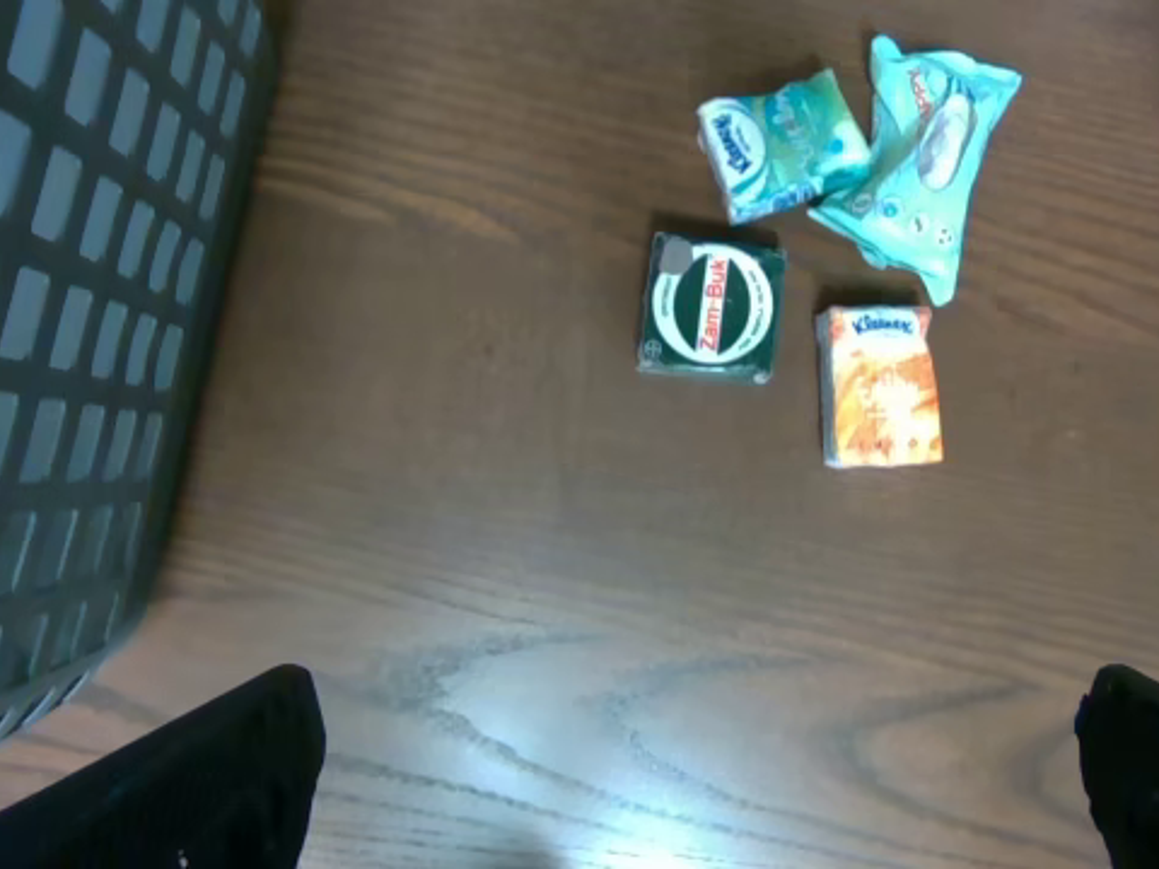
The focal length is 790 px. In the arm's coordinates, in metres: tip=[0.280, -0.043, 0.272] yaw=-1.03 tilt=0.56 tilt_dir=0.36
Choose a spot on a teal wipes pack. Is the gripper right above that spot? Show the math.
Teal wipes pack: pixel (942, 95)
Spot straight below the gripper: (625, 561)
Offset right in the picture ~ 0.142 m
Offset up in the picture ~ 0.218 m
Picture right, in the arm's axes = (cos(yaw), sin(yaw)) = (cos(-1.03), sin(-1.03)) = (0.515, -0.857)
Picture up, in the arm's axes = (-sin(yaw), cos(yaw)) = (0.857, 0.515)
Move = offset right * picture right + offset up * picture up = 0.142 * (0.515, -0.857) + 0.218 * (0.857, 0.515) = (0.260, -0.009) m
Goal = tip + move = (0.280, -0.043) + (0.260, -0.009) = (0.540, -0.052) m
Length of the move = sqrt(0.260**2 + (-0.009)**2) = 0.260 m
Lined up (within 0.02 m)? 0.260 >= 0.02, so no
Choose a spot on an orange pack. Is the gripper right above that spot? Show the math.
Orange pack: pixel (877, 370)
Spot straight below the gripper: (625, 561)
Offset right in the picture ~ 0.111 m
Offset up in the picture ~ 0.090 m
Picture right, in the arm's axes = (cos(yaw), sin(yaw)) = (cos(-1.03), sin(-1.03)) = (0.515, -0.857)
Picture up, in the arm's axes = (-sin(yaw), cos(yaw)) = (0.857, 0.515)
Move = offset right * picture right + offset up * picture up = 0.111 * (0.515, -0.857) + 0.090 * (0.857, 0.515) = (0.134, -0.049) m
Goal = tip + move = (0.280, -0.043) + (0.134, -0.049) = (0.414, -0.092) m
Length of the move = sqrt(0.134**2 + (-0.049)**2) = 0.143 m
Lined up (within 0.02 m)? 0.143 >= 0.02, so no
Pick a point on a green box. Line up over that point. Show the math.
Green box: pixel (718, 278)
Spot straight below the gripper: (625, 561)
Offset right in the picture ~ 0.039 m
Offset up in the picture ~ 0.132 m
Picture right, in the arm's axes = (cos(yaw), sin(yaw)) = (cos(-1.03), sin(-1.03)) = (0.515, -0.857)
Picture up, in the arm's axes = (-sin(yaw), cos(yaw)) = (0.857, 0.515)
Move = offset right * picture right + offset up * picture up = 0.039 * (0.515, -0.857) + 0.132 * (0.857, 0.515) = (0.133, 0.035) m
Goal = tip + move = (0.280, -0.043) + (0.133, 0.035) = (0.413, -0.008) m
Length of the move = sqrt(0.133**2 + 0.035**2) = 0.138 m
Already lined up (within 0.02 m)? 0.138 >= 0.02, so no
